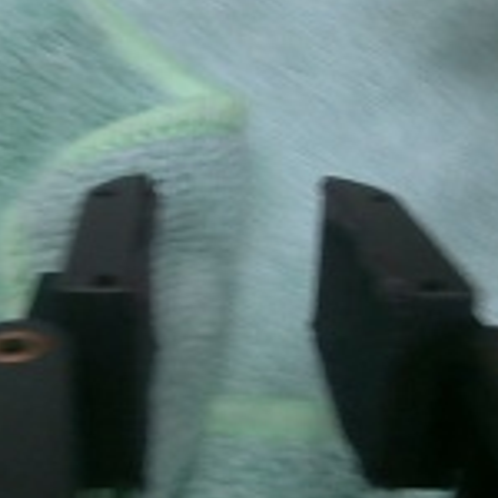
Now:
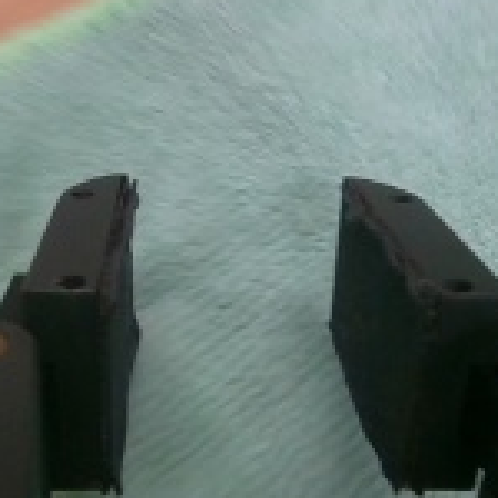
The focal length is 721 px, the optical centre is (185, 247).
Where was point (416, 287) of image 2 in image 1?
on the gripper
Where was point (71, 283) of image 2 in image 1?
on the gripper
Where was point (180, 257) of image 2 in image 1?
moved
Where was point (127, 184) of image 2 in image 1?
on the gripper
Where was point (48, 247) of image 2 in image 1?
on the gripper
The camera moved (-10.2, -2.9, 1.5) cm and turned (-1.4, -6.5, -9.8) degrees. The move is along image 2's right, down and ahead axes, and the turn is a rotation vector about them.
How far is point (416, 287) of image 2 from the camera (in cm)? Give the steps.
In image 1: it moves with the camera, so can't triangulate
Estimated depth ≈ 7.5 cm
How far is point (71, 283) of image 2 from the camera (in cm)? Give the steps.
In image 1: it moves with the camera, so can't triangulate
Estimated depth ≈ 7.6 cm
